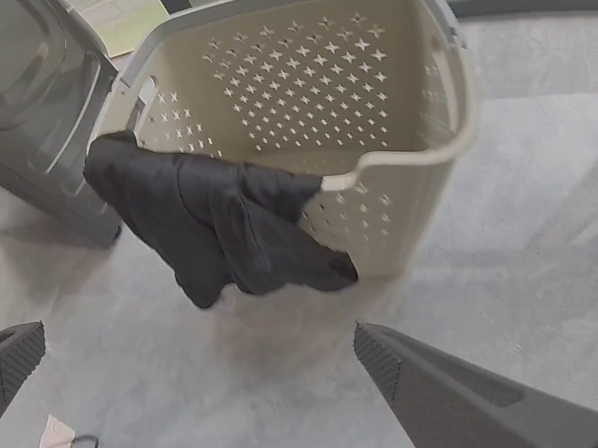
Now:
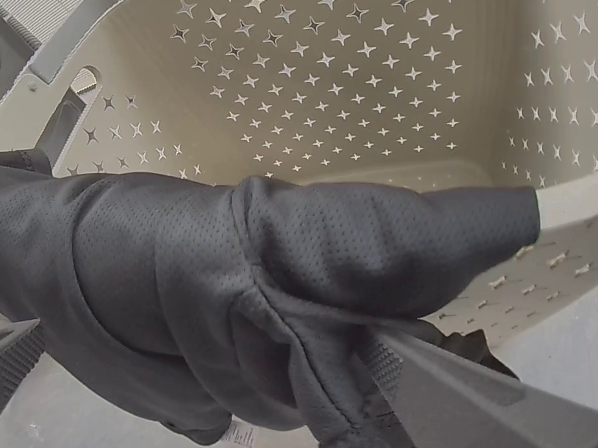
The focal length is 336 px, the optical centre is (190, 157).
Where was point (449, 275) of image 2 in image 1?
[293, 199]
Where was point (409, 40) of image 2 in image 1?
[353, 78]
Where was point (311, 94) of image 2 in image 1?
[289, 101]
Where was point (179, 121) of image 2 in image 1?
[201, 109]
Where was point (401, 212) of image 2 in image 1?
[282, 177]
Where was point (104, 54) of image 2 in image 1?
[160, 67]
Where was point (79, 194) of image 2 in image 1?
[176, 161]
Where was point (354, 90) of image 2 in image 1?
[317, 102]
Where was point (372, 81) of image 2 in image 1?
[329, 98]
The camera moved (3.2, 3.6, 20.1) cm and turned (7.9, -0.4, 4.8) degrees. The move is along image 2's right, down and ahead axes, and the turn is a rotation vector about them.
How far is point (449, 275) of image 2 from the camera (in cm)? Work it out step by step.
Same point in image 1: (293, 199)
Lens distortion: too large to triangulate
Estimated depth: about 6.5 cm
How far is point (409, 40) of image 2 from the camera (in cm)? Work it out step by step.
Same point in image 1: (353, 78)
Lens distortion: too large to triangulate
Estimated depth: about 26.4 cm
